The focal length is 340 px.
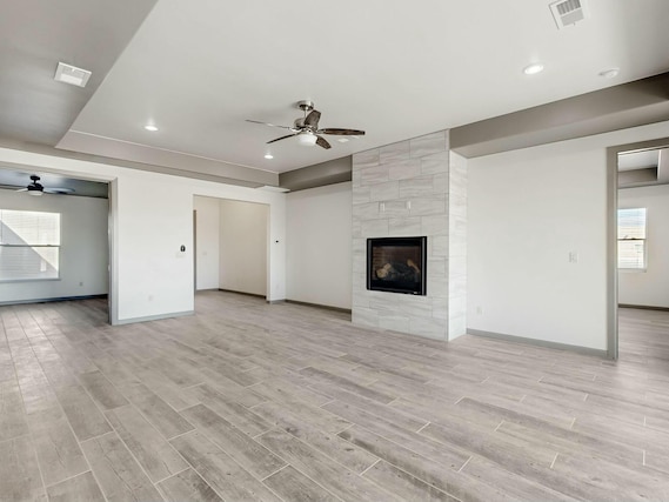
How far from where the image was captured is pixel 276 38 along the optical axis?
2.65m

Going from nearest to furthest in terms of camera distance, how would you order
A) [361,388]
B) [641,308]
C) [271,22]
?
[271,22]
[361,388]
[641,308]

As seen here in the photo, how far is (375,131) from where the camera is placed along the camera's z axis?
482 centimetres

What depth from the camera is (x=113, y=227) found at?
5518mm

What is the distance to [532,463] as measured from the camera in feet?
6.85

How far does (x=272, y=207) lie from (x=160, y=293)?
3.11 m

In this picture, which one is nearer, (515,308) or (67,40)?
(67,40)

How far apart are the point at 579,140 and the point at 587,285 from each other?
5.84 feet

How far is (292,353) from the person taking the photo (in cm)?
419

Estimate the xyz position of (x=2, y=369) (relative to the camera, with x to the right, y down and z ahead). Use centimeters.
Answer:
(-353, 126, 346)

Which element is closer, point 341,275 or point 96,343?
point 96,343

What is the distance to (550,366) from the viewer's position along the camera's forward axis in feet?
12.6

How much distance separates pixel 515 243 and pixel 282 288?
5190 millimetres

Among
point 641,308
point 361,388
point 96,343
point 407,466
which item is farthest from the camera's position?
point 641,308

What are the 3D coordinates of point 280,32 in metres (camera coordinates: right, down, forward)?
(-0.42, -1.67, 2.59)

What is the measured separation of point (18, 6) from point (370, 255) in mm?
4763

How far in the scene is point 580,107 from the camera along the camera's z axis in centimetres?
378

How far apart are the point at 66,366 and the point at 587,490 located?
4.60 meters

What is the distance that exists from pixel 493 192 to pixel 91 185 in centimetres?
817

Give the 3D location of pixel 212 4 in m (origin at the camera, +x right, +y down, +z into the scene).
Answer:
(-0.82, -1.66, 2.25)

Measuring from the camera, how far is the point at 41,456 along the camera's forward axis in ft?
6.62

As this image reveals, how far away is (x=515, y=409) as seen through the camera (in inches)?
110

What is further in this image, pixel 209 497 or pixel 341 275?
pixel 341 275
